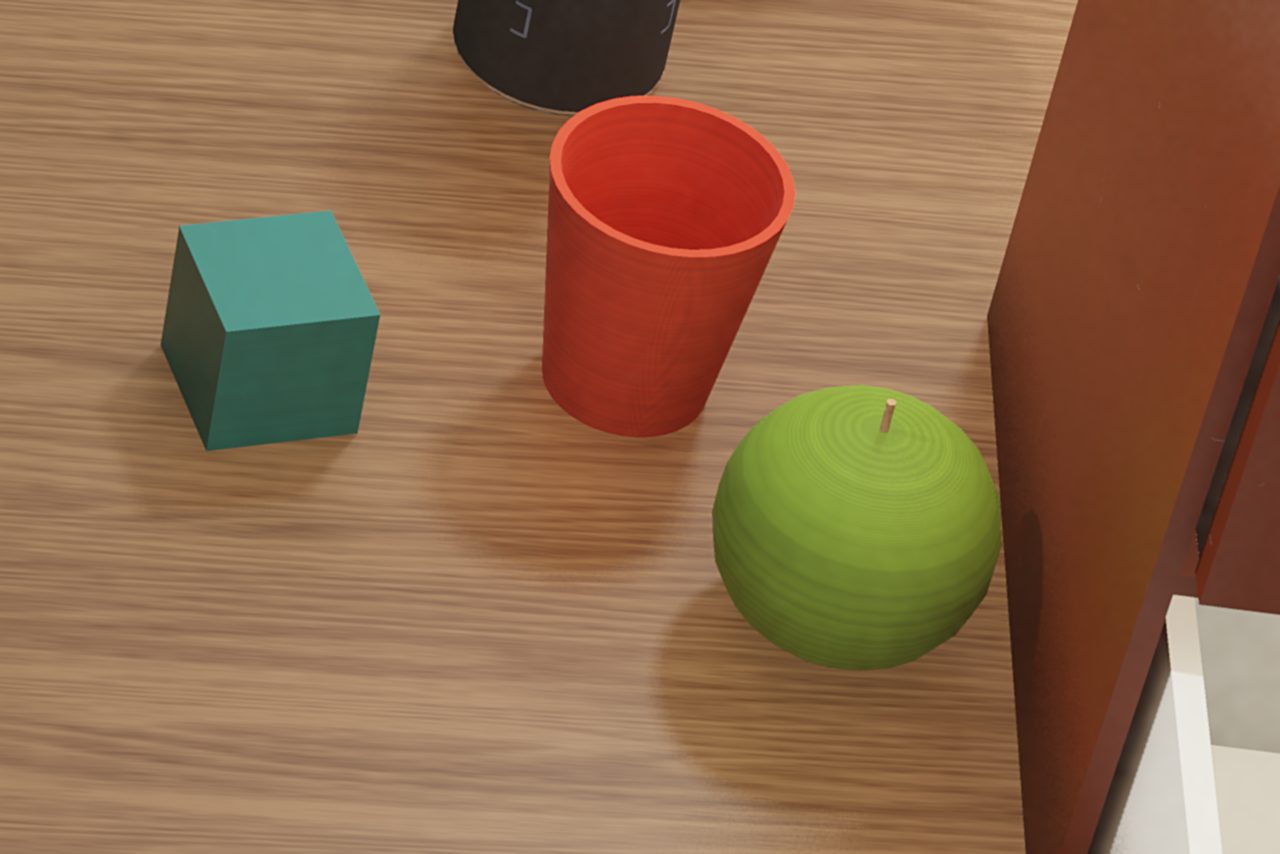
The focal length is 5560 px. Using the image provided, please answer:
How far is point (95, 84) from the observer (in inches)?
65.15

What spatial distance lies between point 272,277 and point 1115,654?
0.905 feet

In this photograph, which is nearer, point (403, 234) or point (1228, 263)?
point (1228, 263)

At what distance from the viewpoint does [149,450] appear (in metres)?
1.541

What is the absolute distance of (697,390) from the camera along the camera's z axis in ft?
5.167

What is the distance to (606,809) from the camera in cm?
146.9

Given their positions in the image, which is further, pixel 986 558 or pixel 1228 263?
pixel 986 558

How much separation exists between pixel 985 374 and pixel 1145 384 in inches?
8.66

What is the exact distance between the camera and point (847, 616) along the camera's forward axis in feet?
4.862

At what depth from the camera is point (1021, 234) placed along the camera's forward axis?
160.9 cm

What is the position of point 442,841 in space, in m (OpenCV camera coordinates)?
(-0.051, 0.108, 1.450)

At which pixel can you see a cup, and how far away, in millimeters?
(653, 257), 1523 millimeters

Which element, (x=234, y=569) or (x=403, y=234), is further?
(x=403, y=234)

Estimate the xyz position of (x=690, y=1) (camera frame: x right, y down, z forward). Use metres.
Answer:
(0.016, -0.133, 1.736)

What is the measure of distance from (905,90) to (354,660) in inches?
12.77

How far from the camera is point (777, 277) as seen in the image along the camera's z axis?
1.644 metres

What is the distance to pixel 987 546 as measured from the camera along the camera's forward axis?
4.906 ft

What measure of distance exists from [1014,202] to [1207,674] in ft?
0.787
